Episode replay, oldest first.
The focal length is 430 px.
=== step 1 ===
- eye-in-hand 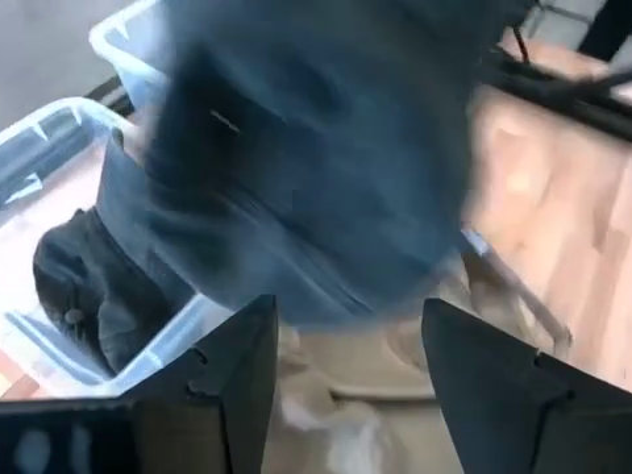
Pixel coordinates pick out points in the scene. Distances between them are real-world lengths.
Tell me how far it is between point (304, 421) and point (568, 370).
Approximately 0.311 m.

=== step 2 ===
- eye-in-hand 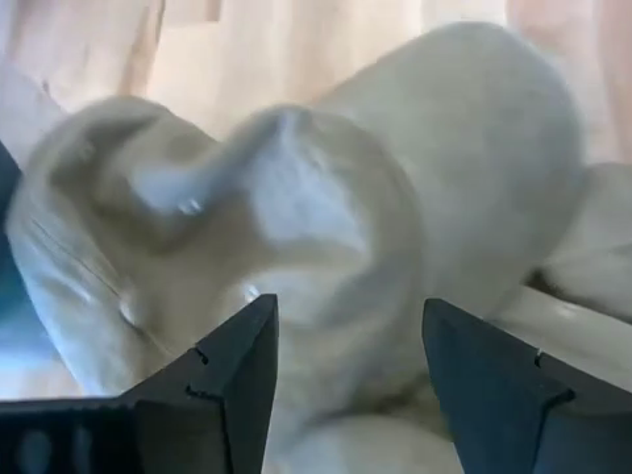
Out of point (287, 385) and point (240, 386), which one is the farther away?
My answer is point (287, 385).

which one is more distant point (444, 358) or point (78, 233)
The farther one is point (78, 233).

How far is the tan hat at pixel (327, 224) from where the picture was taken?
0.148 m.

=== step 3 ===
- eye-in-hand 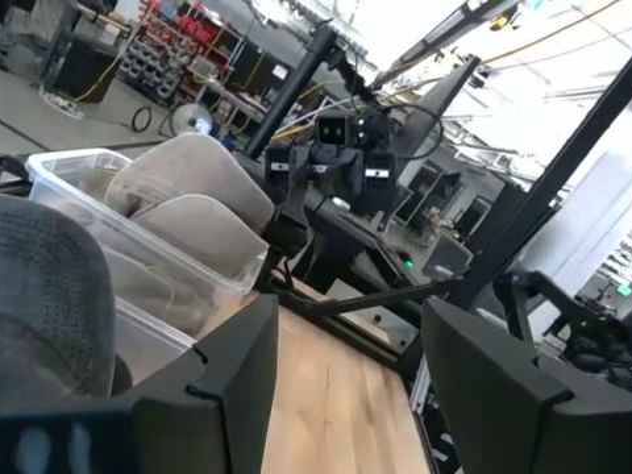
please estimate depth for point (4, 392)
That's 0.189 m.

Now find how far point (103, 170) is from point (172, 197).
Around 0.098 m, point to point.

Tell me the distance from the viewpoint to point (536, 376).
Maybe 0.066 m.

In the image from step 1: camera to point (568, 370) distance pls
It's 0.068 m away.

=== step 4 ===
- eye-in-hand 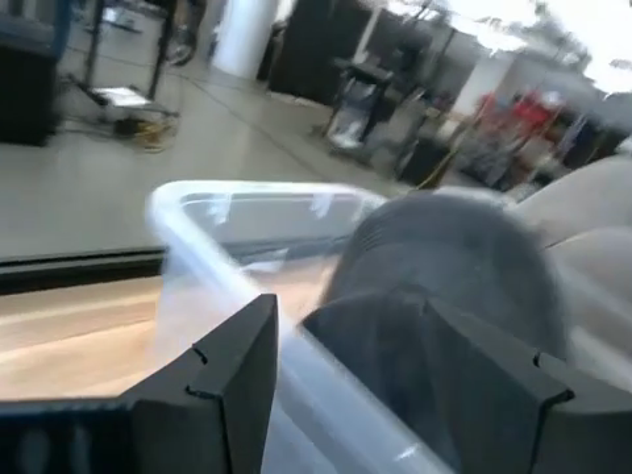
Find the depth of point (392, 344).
It's about 0.202 m away.

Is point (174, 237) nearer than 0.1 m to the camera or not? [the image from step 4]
No.

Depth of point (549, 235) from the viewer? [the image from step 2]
Approximately 0.164 m.

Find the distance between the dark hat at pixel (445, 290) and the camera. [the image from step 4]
The camera is 0.227 m from the dark hat at pixel (445, 290).

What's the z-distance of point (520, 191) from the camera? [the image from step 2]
It's roughly 0.157 m from the lens.

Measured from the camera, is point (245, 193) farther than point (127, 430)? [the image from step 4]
Yes.

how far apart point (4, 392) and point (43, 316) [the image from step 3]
Looks like 0.054 m.

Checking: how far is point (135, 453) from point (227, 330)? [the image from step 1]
They're about 0.047 m apart.

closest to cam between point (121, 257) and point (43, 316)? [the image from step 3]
That's point (43, 316).

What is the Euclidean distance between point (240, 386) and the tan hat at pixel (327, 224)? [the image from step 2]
They're about 0.087 m apart.

